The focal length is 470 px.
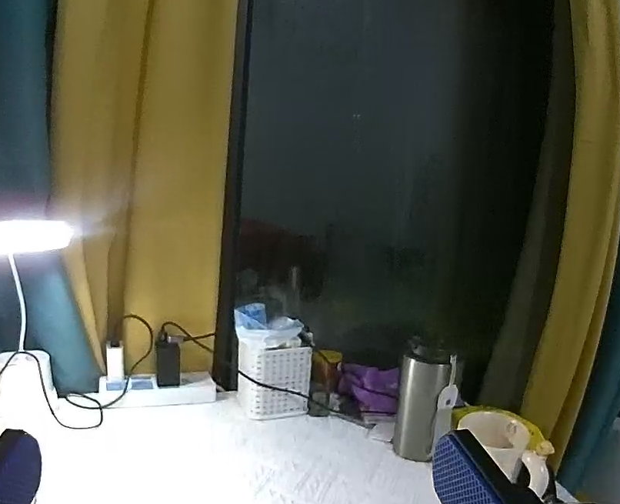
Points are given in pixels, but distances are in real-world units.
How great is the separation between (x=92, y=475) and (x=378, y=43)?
0.84 meters

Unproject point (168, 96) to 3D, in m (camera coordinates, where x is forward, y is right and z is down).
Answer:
(0.623, -0.193, -0.223)

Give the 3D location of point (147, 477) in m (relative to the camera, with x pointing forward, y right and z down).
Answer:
(0.504, -0.193, 0.274)

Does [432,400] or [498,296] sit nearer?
[432,400]

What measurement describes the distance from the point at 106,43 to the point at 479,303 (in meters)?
0.81

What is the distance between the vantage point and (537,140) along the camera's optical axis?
34.12 inches

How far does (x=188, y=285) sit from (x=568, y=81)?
2.640 ft

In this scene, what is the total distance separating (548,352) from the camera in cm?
80.5

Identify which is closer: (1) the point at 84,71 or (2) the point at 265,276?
(1) the point at 84,71

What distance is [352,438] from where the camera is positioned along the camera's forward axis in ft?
2.13

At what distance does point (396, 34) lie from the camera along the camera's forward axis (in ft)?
2.72

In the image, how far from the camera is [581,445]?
850mm

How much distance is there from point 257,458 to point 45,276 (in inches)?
15.21

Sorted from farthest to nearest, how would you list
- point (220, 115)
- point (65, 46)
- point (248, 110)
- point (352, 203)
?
point (352, 203) > point (248, 110) > point (220, 115) > point (65, 46)

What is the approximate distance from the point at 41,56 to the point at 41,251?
26.4 cm

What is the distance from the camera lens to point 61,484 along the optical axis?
0.45 meters

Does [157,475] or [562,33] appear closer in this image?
[157,475]

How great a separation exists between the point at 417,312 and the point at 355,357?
0.15 m

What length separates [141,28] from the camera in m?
0.60

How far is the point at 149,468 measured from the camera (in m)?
0.52

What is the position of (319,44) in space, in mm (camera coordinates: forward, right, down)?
(782, 27, -367)

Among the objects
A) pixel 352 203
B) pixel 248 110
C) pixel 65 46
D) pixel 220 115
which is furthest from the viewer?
pixel 352 203

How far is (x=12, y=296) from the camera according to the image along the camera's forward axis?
0.61 metres
